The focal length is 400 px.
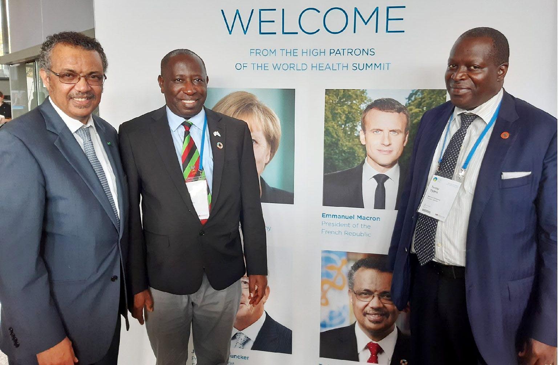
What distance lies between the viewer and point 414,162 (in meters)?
2.09

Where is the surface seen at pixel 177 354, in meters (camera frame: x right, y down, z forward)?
(-0.57, 0.95, 2.24)

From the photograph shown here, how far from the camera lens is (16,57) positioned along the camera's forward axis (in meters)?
5.05

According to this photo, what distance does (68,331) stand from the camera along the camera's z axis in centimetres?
166

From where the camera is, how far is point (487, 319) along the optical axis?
1.79 m

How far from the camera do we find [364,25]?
230 cm

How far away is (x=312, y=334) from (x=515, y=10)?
2.22 metres

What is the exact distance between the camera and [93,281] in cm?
167

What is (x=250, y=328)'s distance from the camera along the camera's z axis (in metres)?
2.76

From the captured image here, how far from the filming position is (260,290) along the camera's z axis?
221 cm

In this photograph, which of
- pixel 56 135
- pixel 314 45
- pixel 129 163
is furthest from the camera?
pixel 314 45

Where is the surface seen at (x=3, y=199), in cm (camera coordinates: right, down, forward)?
(-96, 6, 141)

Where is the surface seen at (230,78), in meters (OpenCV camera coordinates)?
(-0.30, -0.65, 2.52)

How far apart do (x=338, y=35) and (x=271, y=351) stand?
81.9 inches

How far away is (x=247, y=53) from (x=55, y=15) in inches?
141

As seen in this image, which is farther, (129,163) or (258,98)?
(258,98)

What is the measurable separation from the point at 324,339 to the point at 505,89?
6.07 feet

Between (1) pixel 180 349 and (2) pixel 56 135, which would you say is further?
(1) pixel 180 349

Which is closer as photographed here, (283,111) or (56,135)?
(56,135)

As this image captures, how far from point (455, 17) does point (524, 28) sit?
35cm

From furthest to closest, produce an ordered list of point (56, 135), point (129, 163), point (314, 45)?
point (314, 45) → point (129, 163) → point (56, 135)

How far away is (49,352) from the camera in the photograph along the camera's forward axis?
1.53 metres

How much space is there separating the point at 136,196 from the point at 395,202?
147cm
